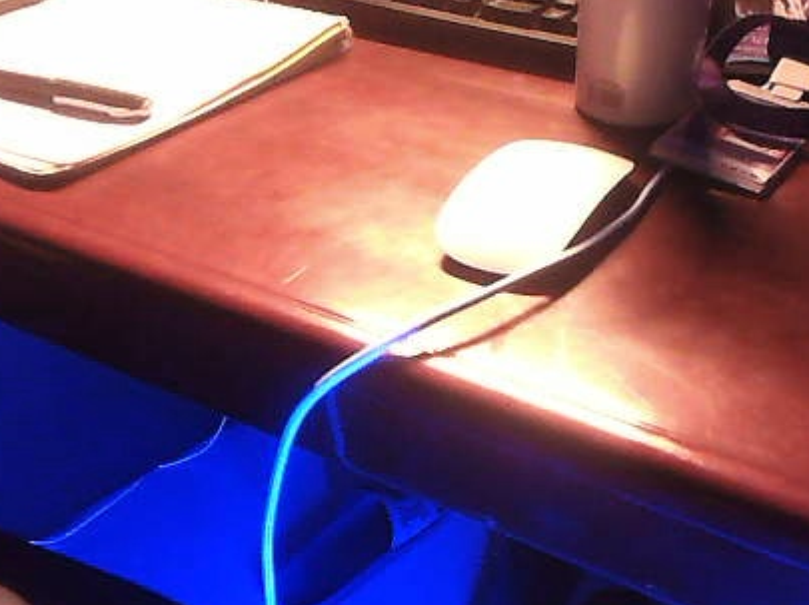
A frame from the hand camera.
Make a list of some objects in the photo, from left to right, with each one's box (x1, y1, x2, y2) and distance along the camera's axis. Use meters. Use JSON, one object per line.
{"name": "white computer mouse", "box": [435, 140, 635, 276], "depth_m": 0.371}
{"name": "id card", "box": [651, 112, 805, 196], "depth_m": 0.425}

